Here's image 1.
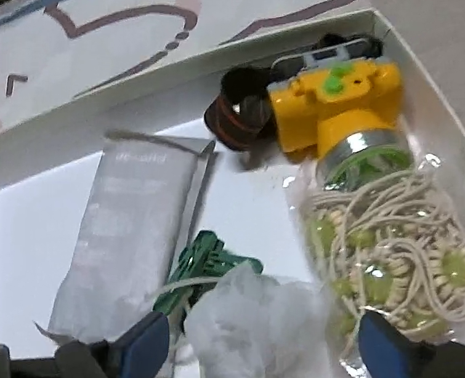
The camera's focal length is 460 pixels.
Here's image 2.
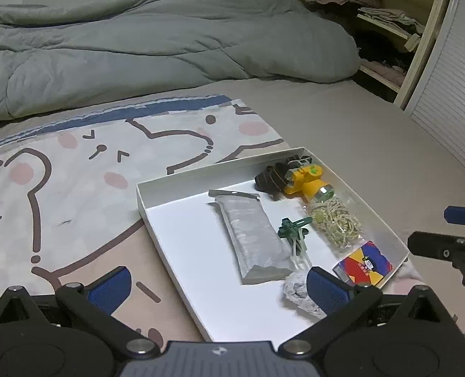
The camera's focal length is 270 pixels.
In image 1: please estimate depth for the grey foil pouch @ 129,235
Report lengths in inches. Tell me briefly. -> 9.6 inches from the camera.
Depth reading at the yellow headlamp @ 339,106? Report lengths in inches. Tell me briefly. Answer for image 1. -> Close to 8.7 inches.
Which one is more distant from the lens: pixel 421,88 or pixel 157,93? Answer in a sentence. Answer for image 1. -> That's pixel 157,93.
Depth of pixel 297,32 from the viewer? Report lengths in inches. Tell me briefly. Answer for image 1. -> 10.6 inches from the camera.
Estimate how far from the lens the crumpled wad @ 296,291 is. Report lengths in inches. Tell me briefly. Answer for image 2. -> 10.9 inches.
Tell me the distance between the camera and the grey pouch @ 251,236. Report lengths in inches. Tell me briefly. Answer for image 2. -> About 13.0 inches from the camera.
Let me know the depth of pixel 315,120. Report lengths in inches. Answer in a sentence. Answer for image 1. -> I'd say 9.4 inches.
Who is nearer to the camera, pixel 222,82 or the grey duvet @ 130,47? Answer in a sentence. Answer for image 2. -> The grey duvet @ 130,47 is closer.
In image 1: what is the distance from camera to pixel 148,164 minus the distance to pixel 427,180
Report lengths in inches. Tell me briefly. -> Looks like 2.5 inches.
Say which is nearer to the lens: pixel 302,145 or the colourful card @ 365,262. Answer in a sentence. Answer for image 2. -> The colourful card @ 365,262 is closer.
